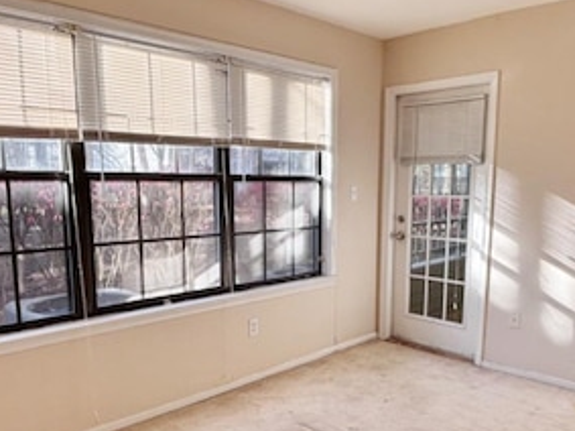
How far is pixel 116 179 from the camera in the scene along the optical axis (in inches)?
113

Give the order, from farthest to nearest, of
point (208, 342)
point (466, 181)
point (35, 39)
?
point (466, 181), point (208, 342), point (35, 39)

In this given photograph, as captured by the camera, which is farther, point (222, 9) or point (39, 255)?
point (222, 9)

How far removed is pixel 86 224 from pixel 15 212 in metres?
0.33

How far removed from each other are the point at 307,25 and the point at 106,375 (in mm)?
2664

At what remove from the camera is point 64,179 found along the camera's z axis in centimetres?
268

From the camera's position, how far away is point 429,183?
4225mm

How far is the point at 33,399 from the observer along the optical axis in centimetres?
255

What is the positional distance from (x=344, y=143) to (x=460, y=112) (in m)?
0.89

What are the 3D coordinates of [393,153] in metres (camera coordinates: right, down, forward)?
(0.88, -0.49, 4.41)

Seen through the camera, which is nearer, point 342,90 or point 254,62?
point 254,62

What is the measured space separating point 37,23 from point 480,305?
3309 millimetres

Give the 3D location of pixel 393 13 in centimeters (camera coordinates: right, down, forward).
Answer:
(74, -137, 376)

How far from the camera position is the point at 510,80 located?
3676mm

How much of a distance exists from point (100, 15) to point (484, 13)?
2531 millimetres

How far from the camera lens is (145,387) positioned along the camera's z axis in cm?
296

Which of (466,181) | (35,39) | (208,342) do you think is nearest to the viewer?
(35,39)

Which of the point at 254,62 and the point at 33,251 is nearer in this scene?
the point at 33,251

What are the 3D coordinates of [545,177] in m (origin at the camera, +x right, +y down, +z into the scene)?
(1.73, -0.23, 3.51)

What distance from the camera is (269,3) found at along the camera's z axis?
11.6 feet

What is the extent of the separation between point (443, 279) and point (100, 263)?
8.64 ft

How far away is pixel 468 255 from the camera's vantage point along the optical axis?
3947 mm

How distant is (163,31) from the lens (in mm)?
2978
